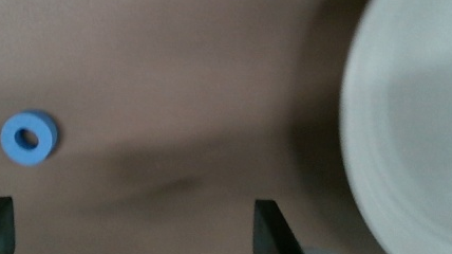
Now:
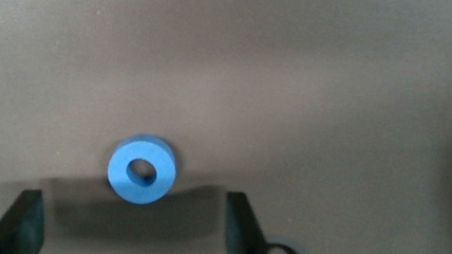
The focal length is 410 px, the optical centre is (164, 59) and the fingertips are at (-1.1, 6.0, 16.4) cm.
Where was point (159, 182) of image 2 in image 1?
[40, 147]
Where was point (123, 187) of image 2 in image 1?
[11, 150]
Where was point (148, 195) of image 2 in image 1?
[31, 157]
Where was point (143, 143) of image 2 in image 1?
[27, 115]
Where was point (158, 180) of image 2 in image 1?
[40, 145]
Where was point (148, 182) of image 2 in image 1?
[31, 146]
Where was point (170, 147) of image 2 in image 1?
[52, 120]
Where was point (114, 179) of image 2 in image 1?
[4, 143]
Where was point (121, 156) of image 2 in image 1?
[10, 125]
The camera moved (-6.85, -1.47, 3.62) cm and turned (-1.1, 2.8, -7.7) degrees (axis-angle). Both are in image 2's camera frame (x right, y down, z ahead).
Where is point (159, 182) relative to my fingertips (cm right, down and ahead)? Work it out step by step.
Match in image 1: (40, 147)
Lens distortion: small
With the camera's turn undone = (40, 147) rotated by (1.1, -2.8, 7.7) degrees = (8, 121)
Shift in x = 8 - 159 = -151 px
Pixels from centre = 8 - 164 = -156 px
Depth = (focal length · move right - pixels from centre · move ahead) / shift = (410 · (-6.85) - (-156) · 3.62) / (-151) = (-2808.5 - (-564.72)) / (-151) = -2243.78 / (-151) = 14.9 cm
Right of the camera = (x - centre x) · depth / focal length = (159 - 164) · 14.9 / 410 = -0.2 cm
Down from the camera = (y - centre y) · depth / focal length = (182 - 59) · 14.9 / 410 = 4.5 cm
From the fingertips = (right, down, depth) - fingertips = (-0.2, 4.5, 14.9) - (-1.1, 6.0, 16.4) = (0.9, -1.5, -1.5) cm
Would the fingertips close on that exact spot? maybe
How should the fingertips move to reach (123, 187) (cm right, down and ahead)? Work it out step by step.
Match in image 1: (11, 150)
Lens distortion: small
With the camera's turn undone = (11, 150) rotated by (1.1, -2.8, 7.7) degrees = (-22, 121)
Shift in x = -22 - 123 = -145 px
Pixels from centre = -22 - 164 = -186 px
Depth = (focal length · move right - pixels from centre · move ahead) / shift = (410 · (-6.85) - (-186) · 3.62) / (-145) = (-2808.5 - (-673.32)) / (-145) = -2135.18 / (-145) = 14.7 cm
Right of the camera = (x - centre x) · depth / focal length = (123 - 164) · 14.7 / 410 = -1.5 cm
Down from the camera = (y - centre y) · depth / focal length = (187 - 59) · 14.7 / 410 = 4.6 cm
From the fingertips = (right, down, depth) - fingertips = (-1.5, 4.6, 14.7) - (-1.1, 6.0, 16.4) = (-0.4, -1.4, -1.7) cm
Would the fingertips close on that exact spot? maybe
